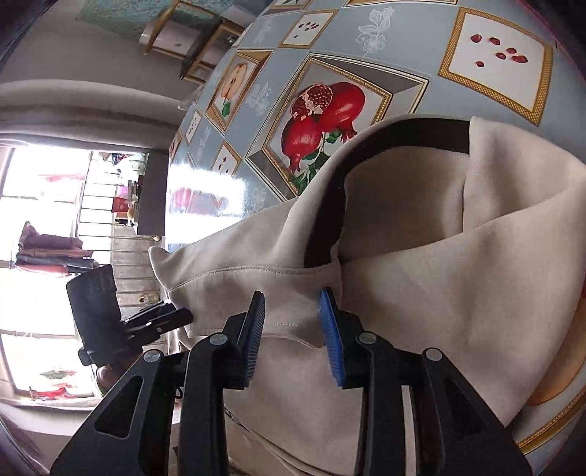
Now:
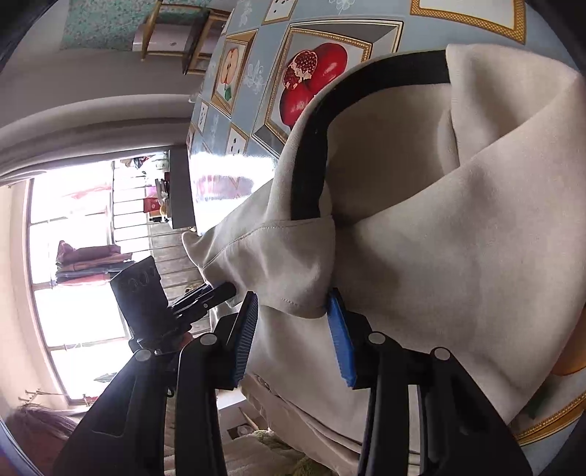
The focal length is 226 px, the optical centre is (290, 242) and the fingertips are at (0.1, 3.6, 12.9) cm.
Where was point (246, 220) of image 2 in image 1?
[235, 251]
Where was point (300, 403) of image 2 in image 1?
[265, 432]
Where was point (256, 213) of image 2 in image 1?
[250, 246]
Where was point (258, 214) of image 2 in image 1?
[254, 248]
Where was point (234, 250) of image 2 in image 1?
[218, 280]
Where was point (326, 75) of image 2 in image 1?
[339, 114]
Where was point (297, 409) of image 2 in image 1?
[261, 438]
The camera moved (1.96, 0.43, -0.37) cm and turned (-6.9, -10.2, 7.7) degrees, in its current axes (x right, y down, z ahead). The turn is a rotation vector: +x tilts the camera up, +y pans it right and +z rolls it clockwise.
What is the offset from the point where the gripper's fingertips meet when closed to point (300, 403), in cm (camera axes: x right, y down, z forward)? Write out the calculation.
Match in image 1: (265, 432)
Lens distortion: large, but it has little effect on this depth
Corrected for the turn = (265, 432) rotated by (6.9, 10.2, -7.7) degrees = (328, 389)
Parallax in x = 328 - 300 = 28 px
Pixels from centre = 328 - 290 = 38 px
Depth = (focal length * move right - pixels from centre * move ahead) / parallax = (226 * 1.96 - 38 * (-0.37)) / 28 = (442.96 - (-14.06)) / 28 = 457.02 / 28 = 16.3 cm
Right of the camera ≈ 0.9 cm
Down from the camera ≈ 14.3 cm
From the fingertips = (right, down, depth) - fingertips = (0.9, 14.3, 16.3) - (0.1, 3.6, 12.9) = (0.8, 10.7, 3.4) cm
Between the fingers? no
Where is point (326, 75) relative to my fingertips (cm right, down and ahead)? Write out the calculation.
Match in image 1: (339, 114)
Lens distortion: too large to triangulate
Estimated depth ≈ 12.6 cm
Right of the camera ≈ 2.6 cm
Down from the camera ≈ -11.9 cm
From the fingertips = (right, down, depth) - fingertips = (2.6, -11.9, 12.6) - (0.1, 3.6, 12.9) = (2.5, -15.5, -0.3) cm
Between the fingers? no
